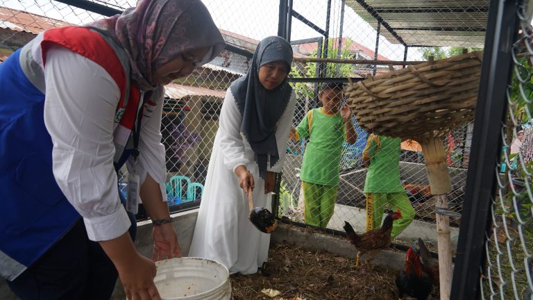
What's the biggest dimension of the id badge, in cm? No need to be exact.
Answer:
11
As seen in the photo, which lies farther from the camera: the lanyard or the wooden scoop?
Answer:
wooden scoop
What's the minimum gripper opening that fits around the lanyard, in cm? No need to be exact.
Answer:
2
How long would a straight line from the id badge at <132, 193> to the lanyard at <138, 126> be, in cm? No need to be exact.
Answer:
21
